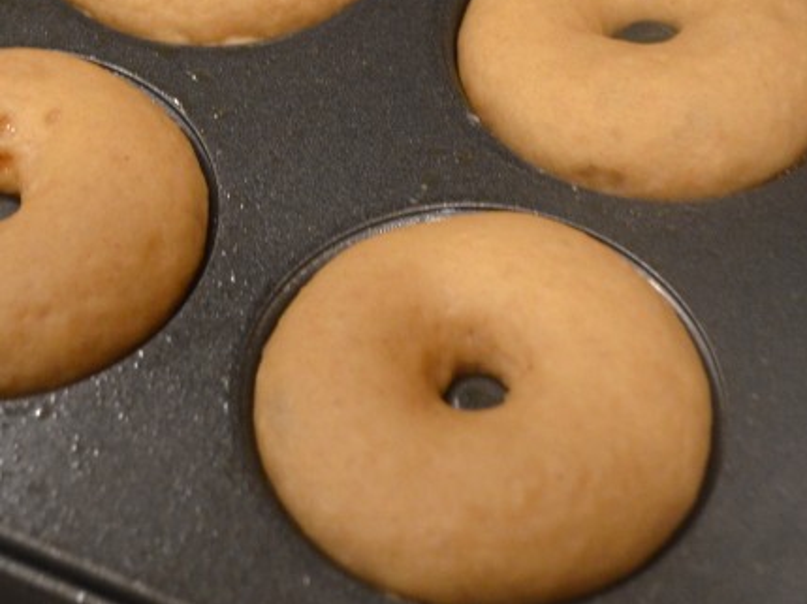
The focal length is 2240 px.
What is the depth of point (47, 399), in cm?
39.4
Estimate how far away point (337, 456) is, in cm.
38.1
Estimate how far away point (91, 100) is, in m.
0.426
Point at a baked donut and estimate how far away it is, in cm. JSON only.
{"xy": [503, 460], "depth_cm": 37.8}
